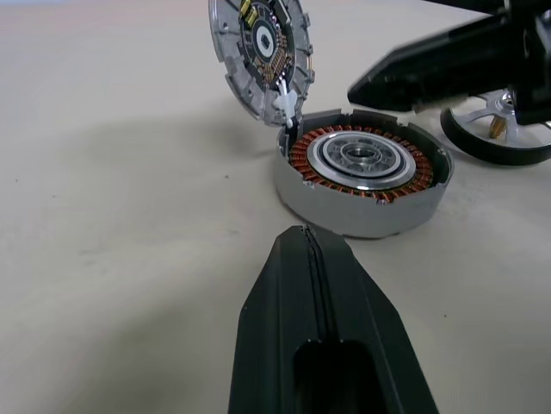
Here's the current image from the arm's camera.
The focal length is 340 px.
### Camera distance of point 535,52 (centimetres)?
approximately 14.0 centimetres

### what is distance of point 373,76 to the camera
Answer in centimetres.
approximately 16.9 centimetres

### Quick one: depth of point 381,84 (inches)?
approximately 6.6 inches

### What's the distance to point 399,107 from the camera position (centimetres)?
approximately 17.4 centimetres

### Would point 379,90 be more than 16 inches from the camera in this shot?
no

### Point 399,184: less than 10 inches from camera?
yes

